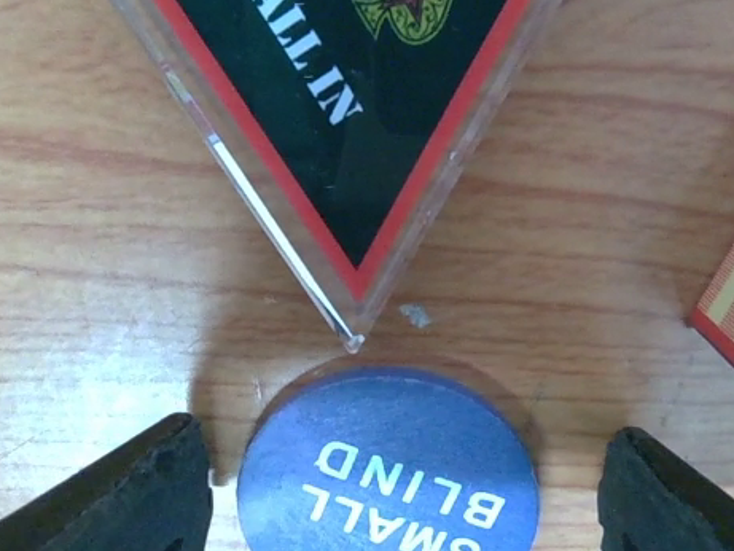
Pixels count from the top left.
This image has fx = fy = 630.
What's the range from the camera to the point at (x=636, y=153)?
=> 80 mm.
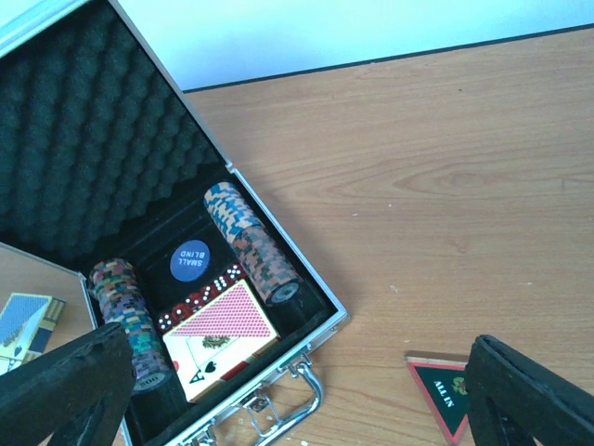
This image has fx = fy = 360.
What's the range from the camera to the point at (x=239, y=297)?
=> 325 mm.
